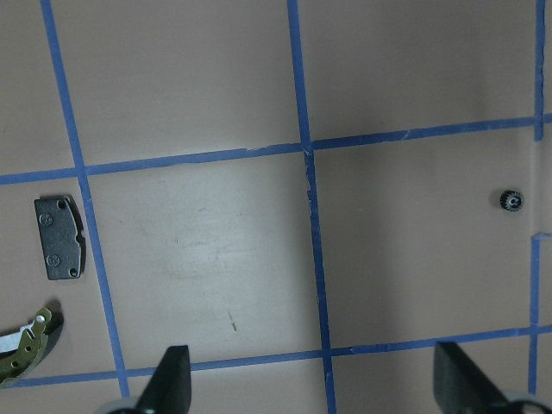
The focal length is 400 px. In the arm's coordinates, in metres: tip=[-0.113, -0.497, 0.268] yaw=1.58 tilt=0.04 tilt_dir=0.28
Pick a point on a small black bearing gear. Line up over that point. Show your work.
Small black bearing gear: pixel (511, 198)
Where the gripper would land: (288, 222)
Gap right in the picture ≈ 0.237 m
Gap up in the picture ≈ 0.021 m
Picture right, in the arm's axes = (cos(yaw), sin(yaw)) = (cos(1.58), sin(1.58)) = (-0.009, 1.000)
Picture up, in the arm's axes = (-sin(yaw), cos(yaw)) = (-1.000, -0.009)
Move = gap right × picture right + gap up × picture up = 0.237 × (-0.009, 1.000) + 0.021 × (-1.000, -0.009) = (-0.023, 0.237) m
Goal = tip + move = (-0.113, -0.497) + (-0.023, 0.237) = (-0.136, -0.260) m
Length of the move = √((-0.023)² + 0.237²) = 0.238 m
Lined up before moving (within 0.02 m)? 0.238 ≥ 0.02, so no
